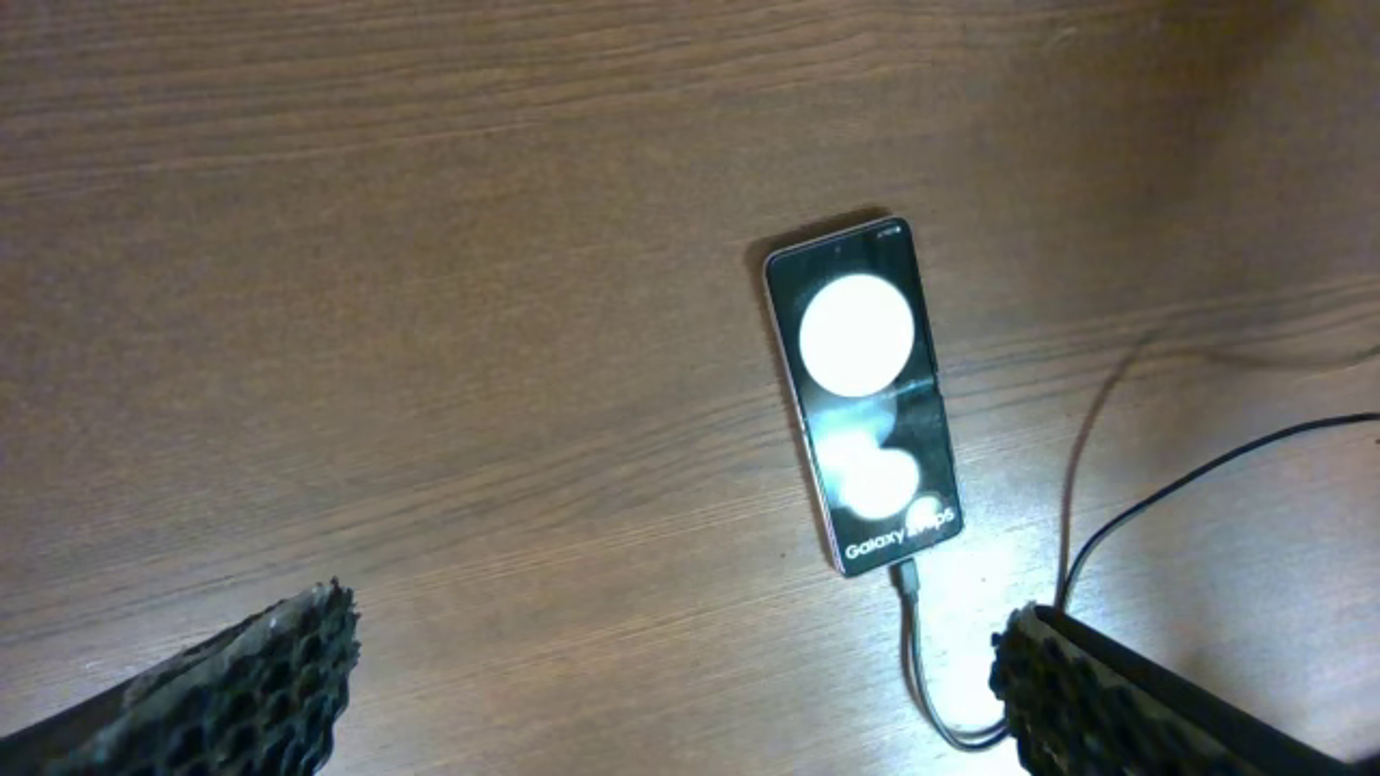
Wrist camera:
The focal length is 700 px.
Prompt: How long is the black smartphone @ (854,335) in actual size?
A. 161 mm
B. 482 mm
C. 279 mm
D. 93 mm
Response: A. 161 mm

